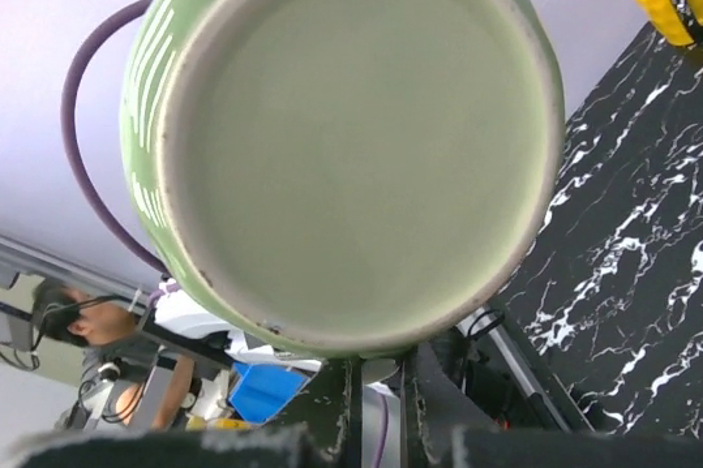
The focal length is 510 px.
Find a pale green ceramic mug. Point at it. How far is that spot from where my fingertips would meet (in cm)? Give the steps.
Where the fingertips would meet: at (383, 339), depth ≈ 14.9 cm
Pale green ceramic mug: at (342, 120), depth ≈ 8.7 cm
Forward = object depth - fingertip depth = 8.7 - 14.9 = -6.2 cm
Right of the fingertips ≈ -0.6 cm
Down from the fingertips ≈ -4.5 cm
Straight-line distance = sqrt(forward^2 + right^2 + down^2) = sqrt((-6.2)^2 + (-0.6)^2 + (-4.5)^2) = 7.7 cm
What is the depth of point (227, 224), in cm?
9.2
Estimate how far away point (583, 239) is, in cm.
58.3
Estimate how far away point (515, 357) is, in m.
0.585
